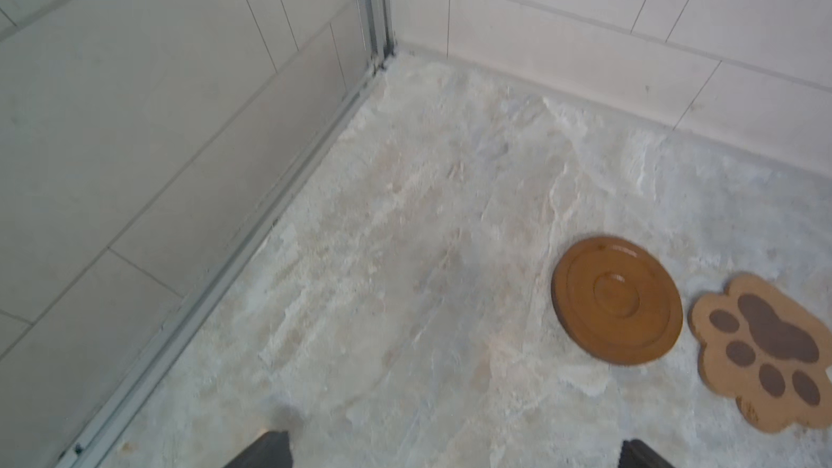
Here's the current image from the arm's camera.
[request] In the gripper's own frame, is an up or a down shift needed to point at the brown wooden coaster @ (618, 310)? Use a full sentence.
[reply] To aim directly at the brown wooden coaster @ (618, 310), the end effector must shift, in its own frame, down.
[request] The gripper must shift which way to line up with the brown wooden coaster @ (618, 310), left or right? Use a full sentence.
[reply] The lateral correction needed for the brown wooden coaster @ (618, 310) is to the right.
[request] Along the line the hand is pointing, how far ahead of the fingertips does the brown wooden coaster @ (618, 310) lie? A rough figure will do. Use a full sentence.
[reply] Along the gripper's pointing direction, the brown wooden coaster @ (618, 310) lies ahead of the fingertips by 7 inches.
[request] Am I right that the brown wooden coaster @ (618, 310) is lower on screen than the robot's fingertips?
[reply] No.
